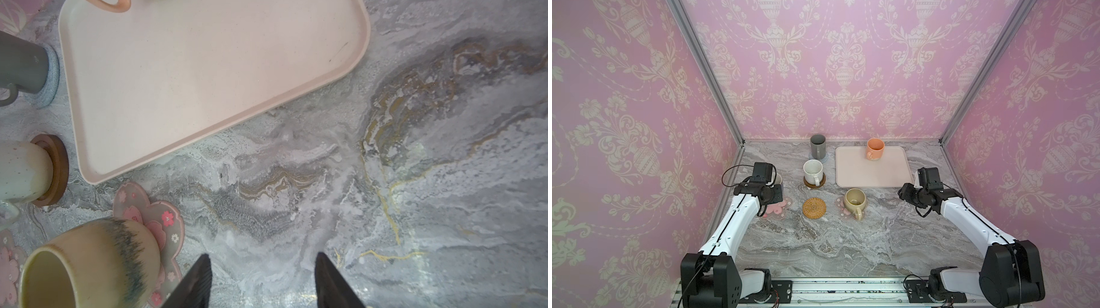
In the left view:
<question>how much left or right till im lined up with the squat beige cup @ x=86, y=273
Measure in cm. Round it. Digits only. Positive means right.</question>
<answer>-14</answer>
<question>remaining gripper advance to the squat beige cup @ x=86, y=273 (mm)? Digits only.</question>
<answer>43</answer>
